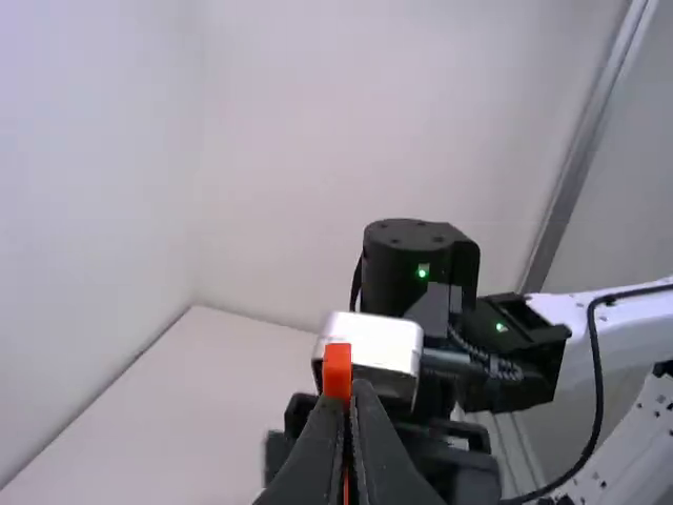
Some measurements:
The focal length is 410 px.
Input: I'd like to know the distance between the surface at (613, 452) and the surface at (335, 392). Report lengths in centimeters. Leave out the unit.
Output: 47
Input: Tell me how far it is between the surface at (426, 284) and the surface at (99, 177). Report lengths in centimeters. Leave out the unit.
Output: 61
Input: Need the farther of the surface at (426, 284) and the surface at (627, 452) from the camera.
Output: surface at (627, 452)
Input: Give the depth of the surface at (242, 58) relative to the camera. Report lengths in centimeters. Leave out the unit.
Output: 85
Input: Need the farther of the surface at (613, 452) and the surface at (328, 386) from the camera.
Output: surface at (613, 452)
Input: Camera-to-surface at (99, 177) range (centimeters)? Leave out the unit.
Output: 64
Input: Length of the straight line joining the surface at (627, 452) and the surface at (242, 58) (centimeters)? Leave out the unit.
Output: 90
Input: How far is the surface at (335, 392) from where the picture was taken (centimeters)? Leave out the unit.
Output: 8
